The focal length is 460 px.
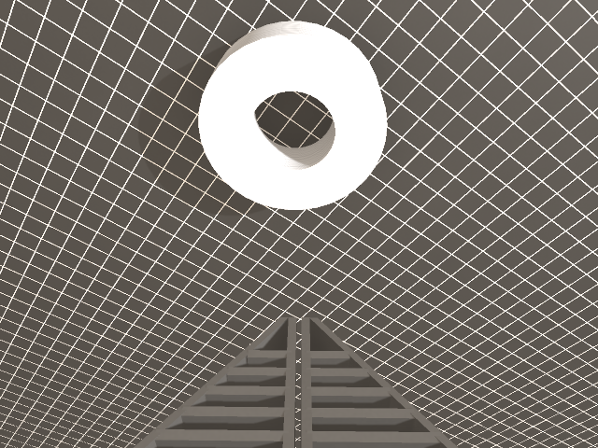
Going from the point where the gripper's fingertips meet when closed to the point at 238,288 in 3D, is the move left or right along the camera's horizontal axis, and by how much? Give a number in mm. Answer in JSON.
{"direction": "left", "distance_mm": 32}

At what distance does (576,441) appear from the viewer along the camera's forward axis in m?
0.327

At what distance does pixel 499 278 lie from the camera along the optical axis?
237 mm

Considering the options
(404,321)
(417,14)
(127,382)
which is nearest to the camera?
(417,14)

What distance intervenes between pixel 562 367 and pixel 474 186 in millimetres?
150

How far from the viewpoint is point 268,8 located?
0.540 feet

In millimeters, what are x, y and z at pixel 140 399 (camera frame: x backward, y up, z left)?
(-313, -119, 107)

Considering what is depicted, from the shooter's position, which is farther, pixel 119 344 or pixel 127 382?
pixel 127 382

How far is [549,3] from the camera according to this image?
0.161 meters

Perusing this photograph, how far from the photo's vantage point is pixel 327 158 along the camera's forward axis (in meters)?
0.178

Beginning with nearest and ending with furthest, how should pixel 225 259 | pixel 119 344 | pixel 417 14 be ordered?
pixel 417 14 < pixel 225 259 < pixel 119 344

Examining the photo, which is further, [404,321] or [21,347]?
[21,347]

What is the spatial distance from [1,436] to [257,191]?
12.35 inches

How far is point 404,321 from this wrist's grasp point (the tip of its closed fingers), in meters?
0.169

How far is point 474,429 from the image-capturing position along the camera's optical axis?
322mm

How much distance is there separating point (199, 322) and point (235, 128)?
13.5 cm

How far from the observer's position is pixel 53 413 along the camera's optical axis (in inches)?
12.86

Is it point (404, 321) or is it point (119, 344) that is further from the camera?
point (119, 344)

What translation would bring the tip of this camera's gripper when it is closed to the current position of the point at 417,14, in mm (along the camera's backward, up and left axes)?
(-61, 100, -42)

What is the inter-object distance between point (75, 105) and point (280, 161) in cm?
8.7

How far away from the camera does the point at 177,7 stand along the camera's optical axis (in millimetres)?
165

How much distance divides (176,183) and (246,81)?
0.069 metres

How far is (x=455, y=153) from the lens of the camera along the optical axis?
196 mm

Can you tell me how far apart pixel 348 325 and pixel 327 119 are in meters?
0.126

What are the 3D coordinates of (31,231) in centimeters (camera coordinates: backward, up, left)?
(-22.9, -0.4, 13.3)

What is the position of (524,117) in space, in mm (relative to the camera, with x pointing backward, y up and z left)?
(-185, 43, -90)

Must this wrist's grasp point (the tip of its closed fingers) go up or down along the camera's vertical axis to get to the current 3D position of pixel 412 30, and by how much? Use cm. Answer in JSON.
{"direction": "up", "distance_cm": 9.5}
